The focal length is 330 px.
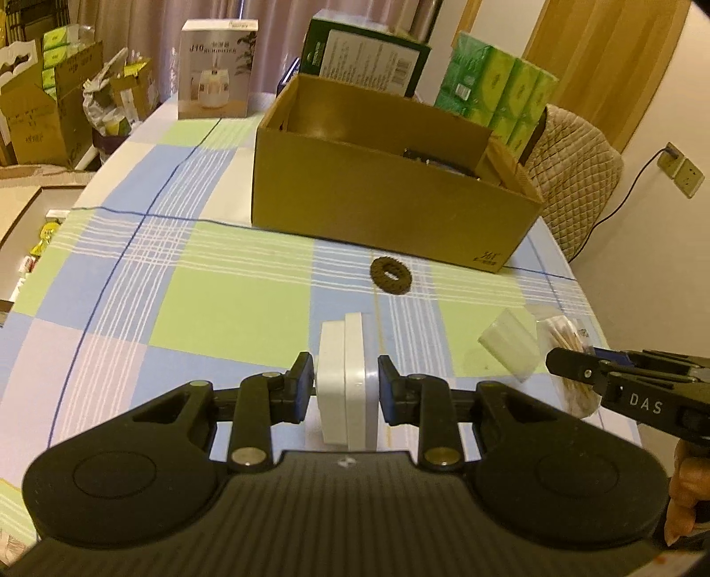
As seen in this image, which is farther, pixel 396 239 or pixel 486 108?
pixel 486 108

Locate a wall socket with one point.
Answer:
(685, 168)

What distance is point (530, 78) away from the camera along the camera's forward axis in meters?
0.501

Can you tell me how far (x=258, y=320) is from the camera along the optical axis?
306mm

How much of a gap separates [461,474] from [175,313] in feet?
0.971

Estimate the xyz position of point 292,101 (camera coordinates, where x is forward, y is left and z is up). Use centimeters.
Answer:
(42.2, 7.9, 25.8)

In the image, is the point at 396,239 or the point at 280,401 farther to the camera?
the point at 396,239

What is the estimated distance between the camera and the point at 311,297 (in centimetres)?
33.8

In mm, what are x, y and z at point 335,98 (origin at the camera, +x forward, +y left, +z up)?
(451, 17, 279)

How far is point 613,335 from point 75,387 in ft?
3.960

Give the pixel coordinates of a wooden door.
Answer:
(604, 58)

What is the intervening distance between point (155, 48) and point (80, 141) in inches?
27.09

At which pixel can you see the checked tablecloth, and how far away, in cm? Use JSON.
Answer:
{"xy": [200, 302], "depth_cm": 30.1}

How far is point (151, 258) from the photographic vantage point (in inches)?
12.48

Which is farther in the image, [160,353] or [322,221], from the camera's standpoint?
[322,221]

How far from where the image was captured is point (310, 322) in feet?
1.046

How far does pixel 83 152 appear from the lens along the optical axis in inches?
33.83

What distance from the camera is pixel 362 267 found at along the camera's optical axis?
38.4cm

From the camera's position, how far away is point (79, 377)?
21.4 cm

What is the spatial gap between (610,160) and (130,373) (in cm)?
118.4
